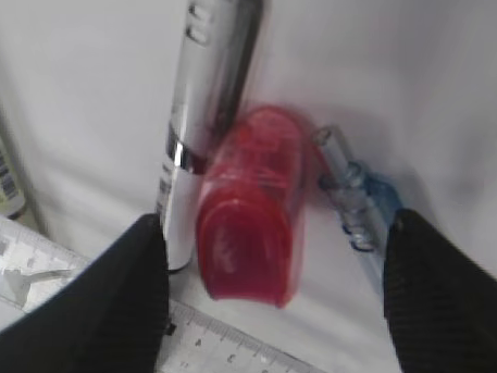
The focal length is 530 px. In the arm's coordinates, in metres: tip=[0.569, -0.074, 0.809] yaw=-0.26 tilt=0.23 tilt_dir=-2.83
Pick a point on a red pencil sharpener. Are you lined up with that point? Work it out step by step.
Red pencil sharpener: at (250, 207)
Spot straight below the gripper: (272, 227)
Gap right in the image ≈ -0.001 m
Gap up in the image ≈ 0.019 m
Image right, in the arm's axes = (cos(yaw), sin(yaw)) = (cos(-0.26), sin(-0.26)) = (0.966, -0.257)
Image up, in the arm's axes = (-sin(yaw), cos(yaw)) = (0.257, 0.966)
Move = gap right × image right + gap up × image up = -0.001 × (0.966, -0.257) + 0.019 × (0.257, 0.966) = (0.004, 0.019) m
Goal = tip + move = (0.569, -0.074) + (0.004, 0.019) = (0.573, -0.055) m
Length of the move = √(0.004² + 0.019²) = 0.019 m
Lined up (within 0.02 m)? 0.019 < 0.02, so yes
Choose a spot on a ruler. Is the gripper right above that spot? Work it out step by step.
Ruler: at (199, 352)
Spot straight below the gripper: (272, 227)
Gap right in the image ≈ -0.020 m
Gap up in the image ≈ -0.049 m
Image right, in the arm's axes = (cos(yaw), sin(yaw)) = (cos(-0.26), sin(-0.26)) = (0.966, -0.257)
Image up, in the arm's axes = (-sin(yaw), cos(yaw)) = (0.257, 0.966)
Move = gap right × image right + gap up × image up = -0.020 × (0.966, -0.257) + (-0.049) × (0.257, 0.966) = (-0.032, -0.042) m
Goal = tip + move = (0.569, -0.074) + (-0.032, -0.042) = (0.537, -0.116) m
Length of the move = √((-0.032)² + (-0.042)²) = 0.053 m
Lined up (within 0.02 m)? 0.053 ≥ 0.02, so no
